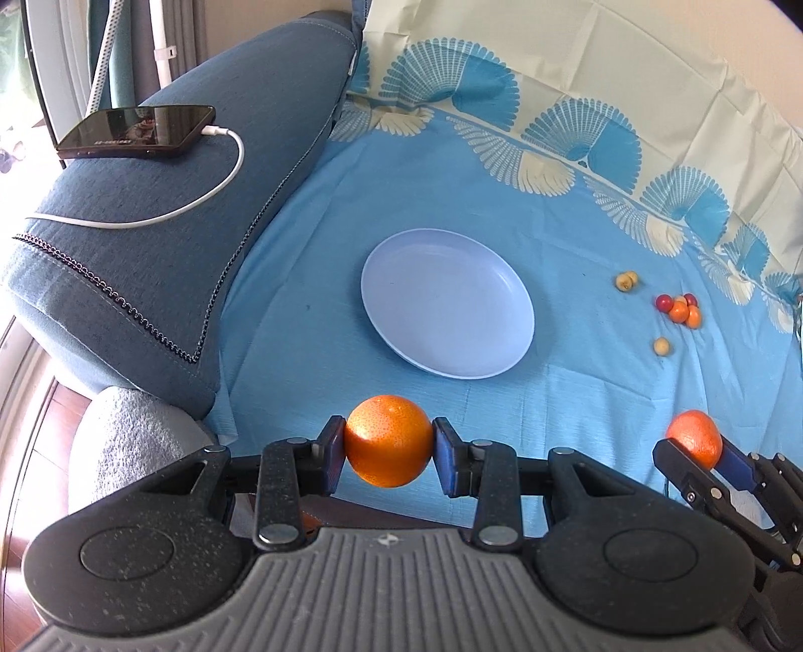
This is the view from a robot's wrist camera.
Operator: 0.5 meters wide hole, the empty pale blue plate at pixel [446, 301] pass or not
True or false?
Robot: true
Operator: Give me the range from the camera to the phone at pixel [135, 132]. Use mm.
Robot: around 228 millimeters
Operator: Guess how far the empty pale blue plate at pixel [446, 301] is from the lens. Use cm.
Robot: around 40.2 centimeters
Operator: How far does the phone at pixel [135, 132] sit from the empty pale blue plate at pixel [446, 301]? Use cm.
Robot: around 35.6 centimeters
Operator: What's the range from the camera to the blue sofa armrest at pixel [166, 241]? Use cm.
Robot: around 23.0 centimeters
